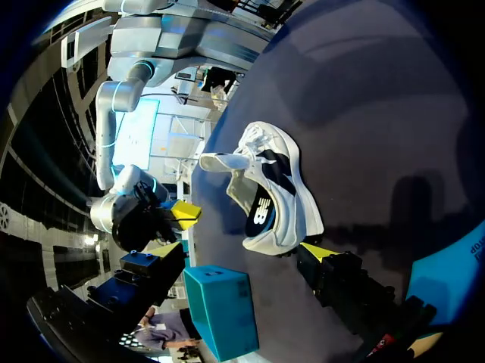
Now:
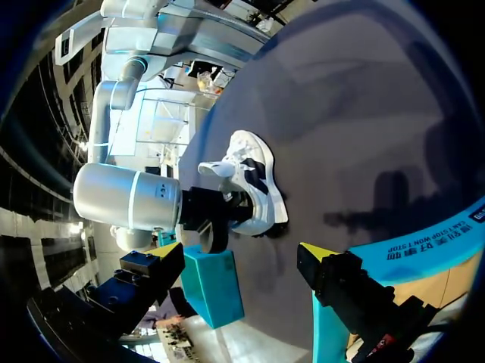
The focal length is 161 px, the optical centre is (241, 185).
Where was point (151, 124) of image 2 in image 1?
[166, 140]
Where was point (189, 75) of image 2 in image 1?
[203, 89]
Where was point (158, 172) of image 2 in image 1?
[175, 189]
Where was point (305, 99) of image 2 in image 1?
[329, 76]
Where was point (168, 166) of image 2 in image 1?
[185, 184]
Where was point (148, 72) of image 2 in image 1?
[156, 78]
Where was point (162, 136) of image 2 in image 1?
[178, 153]
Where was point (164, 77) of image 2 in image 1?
[177, 92]
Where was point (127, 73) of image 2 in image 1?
[132, 75]
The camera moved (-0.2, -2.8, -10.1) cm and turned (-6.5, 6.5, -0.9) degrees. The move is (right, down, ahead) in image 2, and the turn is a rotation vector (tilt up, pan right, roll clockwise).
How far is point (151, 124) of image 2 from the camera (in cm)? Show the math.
In image 1: (166, 140)
Lens distortion: too large to triangulate
Depth by eye: about 323.0 cm
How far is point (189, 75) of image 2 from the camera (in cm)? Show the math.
In image 1: (203, 89)
Lens distortion: too large to triangulate
Depth by eye: about 211.2 cm
